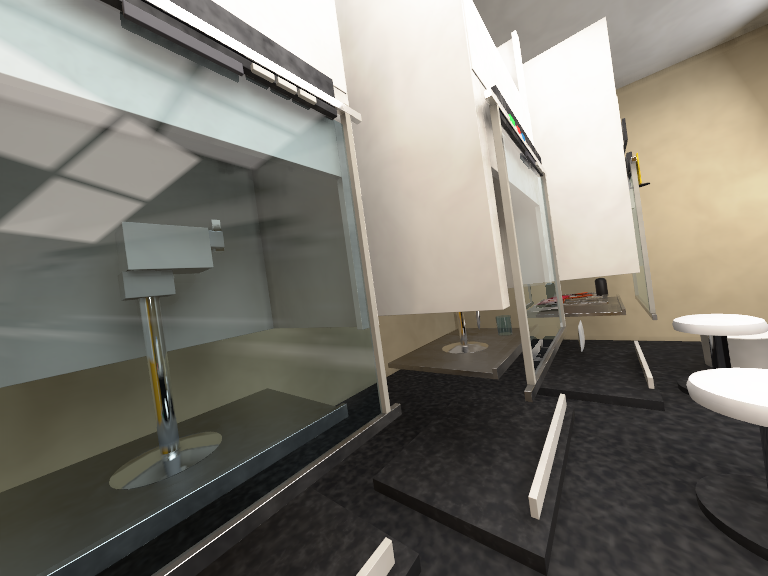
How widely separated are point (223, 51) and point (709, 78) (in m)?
4.852

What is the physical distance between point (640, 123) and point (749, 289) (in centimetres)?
220.9

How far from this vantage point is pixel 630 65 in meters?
3.003

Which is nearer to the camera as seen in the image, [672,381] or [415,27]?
[415,27]

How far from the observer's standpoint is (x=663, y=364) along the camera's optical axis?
2657 mm

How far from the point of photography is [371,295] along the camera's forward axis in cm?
96.5

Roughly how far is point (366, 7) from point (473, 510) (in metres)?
2.394

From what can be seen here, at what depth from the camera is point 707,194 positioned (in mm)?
3015

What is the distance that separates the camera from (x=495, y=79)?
1275mm

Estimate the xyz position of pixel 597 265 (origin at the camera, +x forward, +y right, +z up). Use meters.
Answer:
(2.061, 1.631, 0.172)

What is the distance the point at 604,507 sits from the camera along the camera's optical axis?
122.8 cm

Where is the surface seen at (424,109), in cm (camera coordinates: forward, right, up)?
(114.1, 17.1, 75.5)

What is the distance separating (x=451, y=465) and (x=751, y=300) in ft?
12.797

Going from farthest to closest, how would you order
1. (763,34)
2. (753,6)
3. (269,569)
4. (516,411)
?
(763,34), (753,6), (516,411), (269,569)

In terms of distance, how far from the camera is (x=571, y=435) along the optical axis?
1.762m

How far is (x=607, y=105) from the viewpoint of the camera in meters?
1.945

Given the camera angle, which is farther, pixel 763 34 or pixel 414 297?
pixel 763 34

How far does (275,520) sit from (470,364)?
4.024 feet

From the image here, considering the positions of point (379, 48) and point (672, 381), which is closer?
point (379, 48)

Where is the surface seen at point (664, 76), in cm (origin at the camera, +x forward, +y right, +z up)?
(313.8, 326.3, 246.0)

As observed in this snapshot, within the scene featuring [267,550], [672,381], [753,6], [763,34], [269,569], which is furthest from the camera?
[763,34]

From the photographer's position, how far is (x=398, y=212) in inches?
50.03

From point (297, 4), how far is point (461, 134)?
0.708 metres
